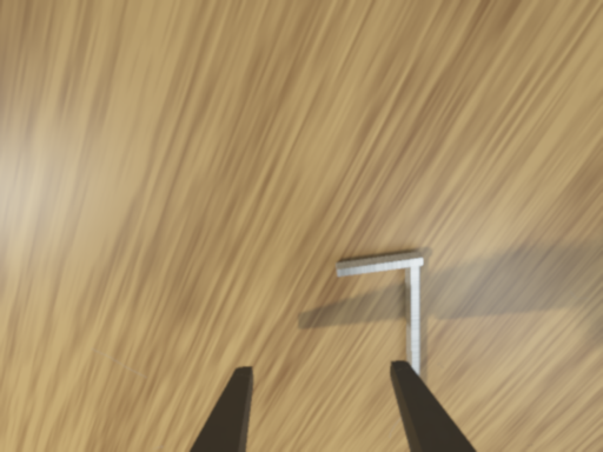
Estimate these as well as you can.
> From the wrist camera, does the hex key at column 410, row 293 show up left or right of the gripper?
right
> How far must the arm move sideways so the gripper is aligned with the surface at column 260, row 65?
left by 0.019 m
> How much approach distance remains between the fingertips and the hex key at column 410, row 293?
0.020 m
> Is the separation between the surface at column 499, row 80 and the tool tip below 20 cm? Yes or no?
yes
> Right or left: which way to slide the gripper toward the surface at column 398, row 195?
right
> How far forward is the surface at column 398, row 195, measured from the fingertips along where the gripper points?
0.026 m
